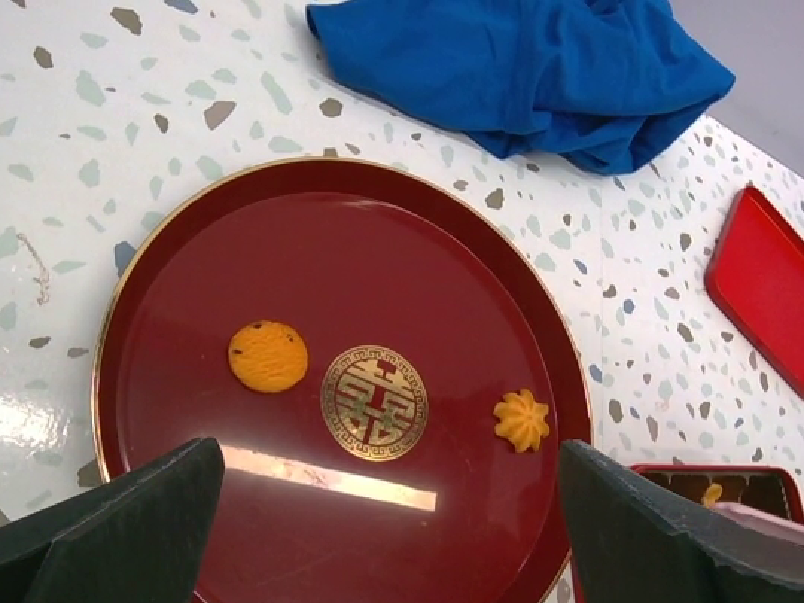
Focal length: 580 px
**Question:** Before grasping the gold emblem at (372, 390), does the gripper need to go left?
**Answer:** Yes.

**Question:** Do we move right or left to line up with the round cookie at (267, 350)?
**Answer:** Left.

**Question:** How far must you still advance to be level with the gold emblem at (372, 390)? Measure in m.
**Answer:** Around 0.138 m.

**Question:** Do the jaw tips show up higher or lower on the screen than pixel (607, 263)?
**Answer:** Lower.

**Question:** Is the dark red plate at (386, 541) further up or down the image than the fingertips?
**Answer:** Down.

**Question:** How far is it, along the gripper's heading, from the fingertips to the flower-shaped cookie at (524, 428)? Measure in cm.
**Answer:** Around 14.1 cm.

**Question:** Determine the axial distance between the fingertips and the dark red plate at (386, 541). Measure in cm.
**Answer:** Around 6.1 cm.

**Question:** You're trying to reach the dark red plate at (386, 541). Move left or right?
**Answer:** Left.

